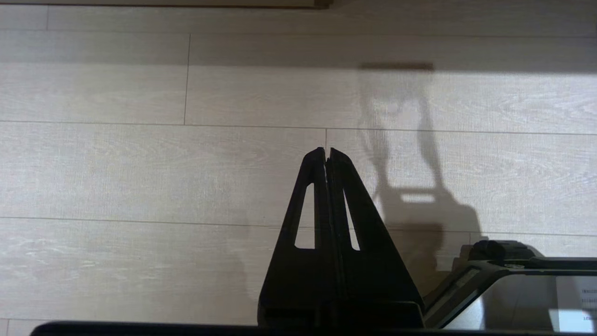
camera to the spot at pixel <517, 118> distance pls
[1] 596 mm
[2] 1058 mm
1
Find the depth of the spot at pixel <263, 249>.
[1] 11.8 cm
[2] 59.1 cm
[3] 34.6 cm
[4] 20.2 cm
2
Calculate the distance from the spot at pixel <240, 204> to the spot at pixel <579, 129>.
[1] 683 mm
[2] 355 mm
1
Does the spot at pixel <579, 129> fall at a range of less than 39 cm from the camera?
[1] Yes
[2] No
2
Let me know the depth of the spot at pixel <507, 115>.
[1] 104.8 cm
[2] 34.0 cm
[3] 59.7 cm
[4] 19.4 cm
3
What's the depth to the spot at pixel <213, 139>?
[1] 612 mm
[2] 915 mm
1
